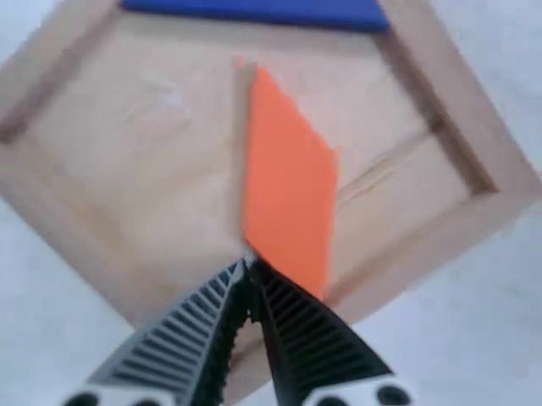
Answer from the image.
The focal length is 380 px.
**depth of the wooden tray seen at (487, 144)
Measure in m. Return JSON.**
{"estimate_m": 0.106}

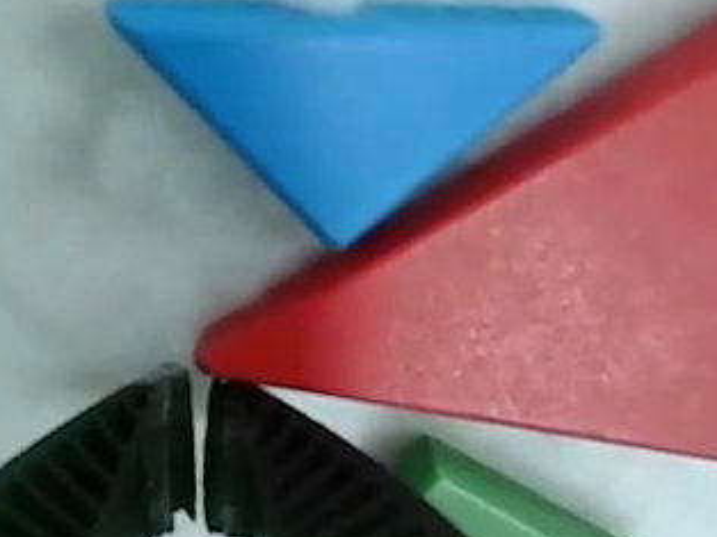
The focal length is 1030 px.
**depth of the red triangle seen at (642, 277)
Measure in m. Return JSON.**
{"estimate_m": 0.115}

